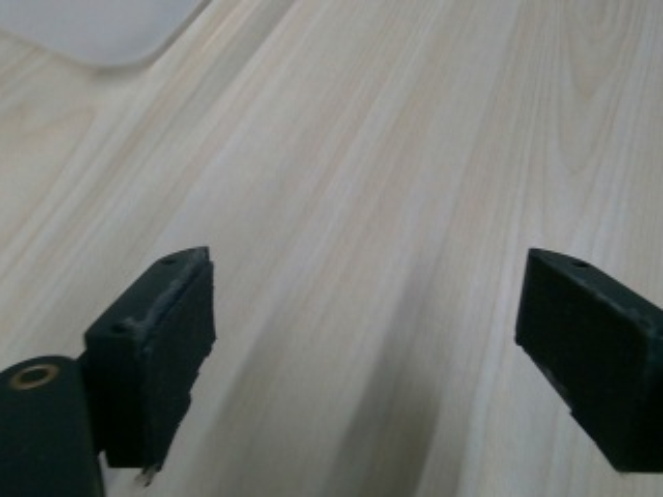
Input: Give me the range from the camera to pixel (131, 270).
Output: 13.3 cm
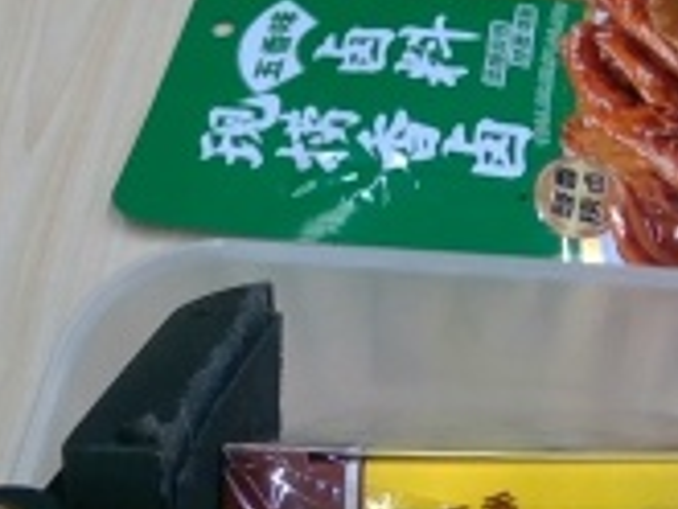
Input: Give me the range from the camera to pixel (232, 350).
Output: 8.8 cm
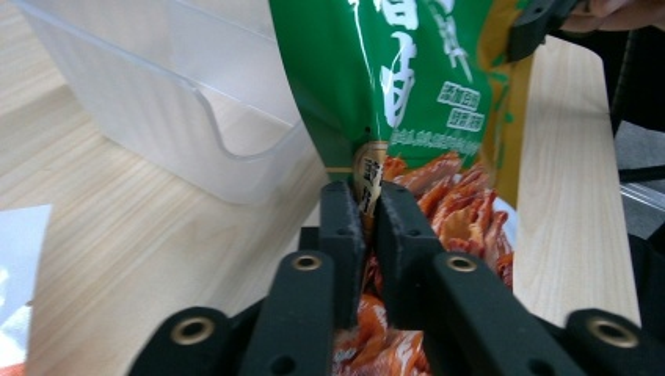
Input: Give me the range from the camera to pixel (367, 215).
Output: 10.2 cm
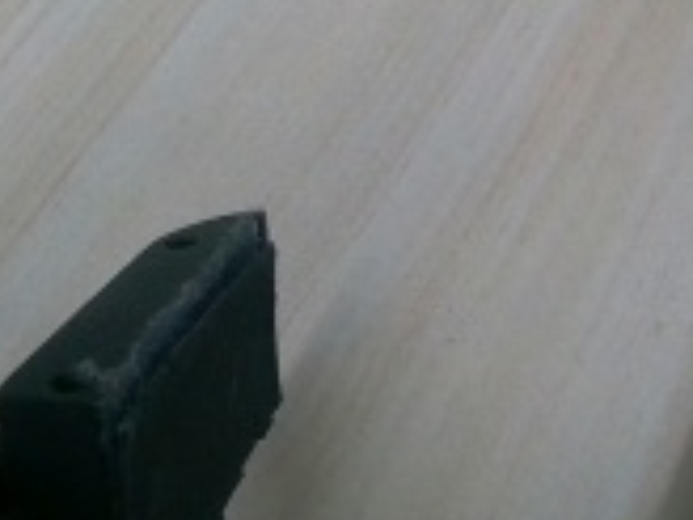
Input: Give me the range from the camera to pixel (289, 420).
Output: 11.5 cm
